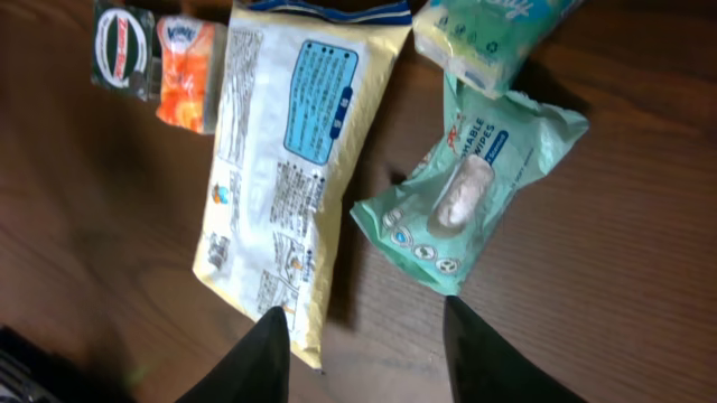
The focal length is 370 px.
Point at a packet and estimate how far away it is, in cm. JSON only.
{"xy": [429, 219], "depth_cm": 18.8}
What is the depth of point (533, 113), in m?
0.17
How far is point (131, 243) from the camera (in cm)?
34.0
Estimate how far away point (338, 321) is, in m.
0.27
